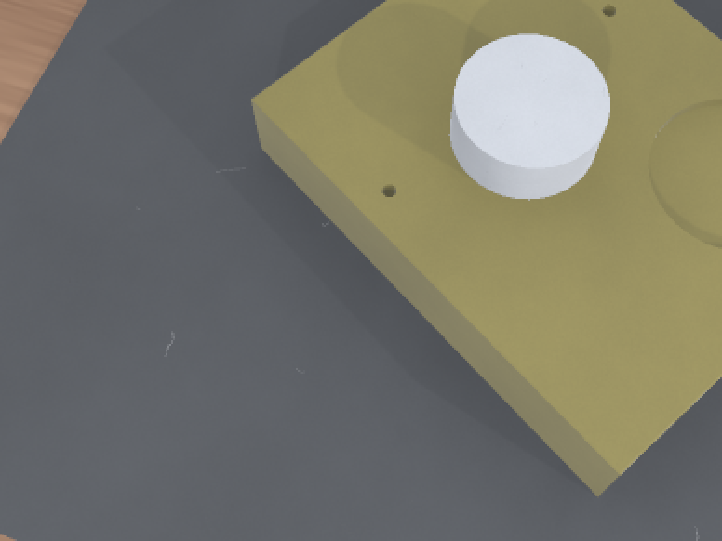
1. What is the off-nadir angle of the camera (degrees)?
23°.
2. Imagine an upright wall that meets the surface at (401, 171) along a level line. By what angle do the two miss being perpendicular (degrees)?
0°.
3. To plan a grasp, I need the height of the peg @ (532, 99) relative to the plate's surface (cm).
2 cm.
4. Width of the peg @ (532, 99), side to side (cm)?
4 cm.
